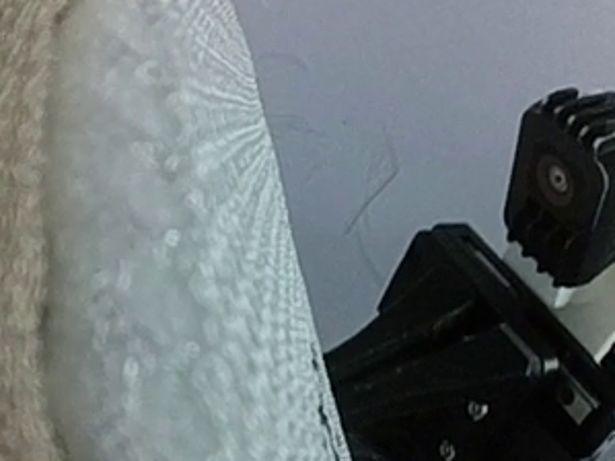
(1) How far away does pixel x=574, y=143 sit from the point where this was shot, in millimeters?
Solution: The distance between the lens and pixel x=574, y=143 is 173 mm.
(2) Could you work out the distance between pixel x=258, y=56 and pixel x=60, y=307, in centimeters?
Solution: The actual distance between pixel x=258, y=56 and pixel x=60, y=307 is close to 64.0 cm.
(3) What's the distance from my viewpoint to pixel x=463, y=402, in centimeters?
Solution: From the lens, pixel x=463, y=402 is about 20.7 cm away.
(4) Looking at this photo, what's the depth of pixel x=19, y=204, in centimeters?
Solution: The camera is separated from pixel x=19, y=204 by 7.1 cm.
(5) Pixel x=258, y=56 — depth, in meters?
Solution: Looking through the camera, pixel x=258, y=56 is about 0.684 m away.
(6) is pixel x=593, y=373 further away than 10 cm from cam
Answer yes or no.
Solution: yes
